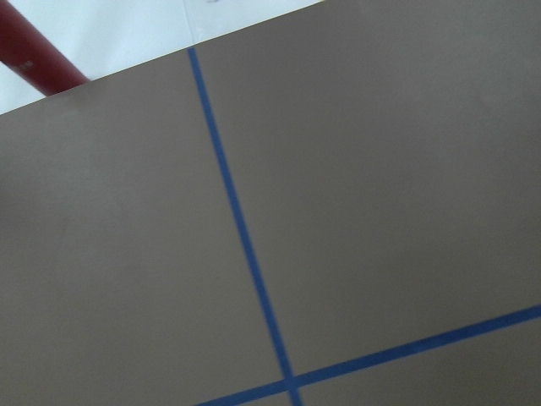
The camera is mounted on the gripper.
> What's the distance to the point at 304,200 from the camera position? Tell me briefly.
Maybe 40.8 cm.
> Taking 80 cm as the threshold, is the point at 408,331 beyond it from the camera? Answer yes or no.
No
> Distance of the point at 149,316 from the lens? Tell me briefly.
Roughly 39.9 cm from the viewpoint.
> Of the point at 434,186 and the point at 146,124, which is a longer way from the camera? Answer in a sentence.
I think the point at 146,124.
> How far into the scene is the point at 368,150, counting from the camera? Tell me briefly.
41.3 cm from the camera.
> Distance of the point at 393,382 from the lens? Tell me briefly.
About 34.7 cm from the camera.
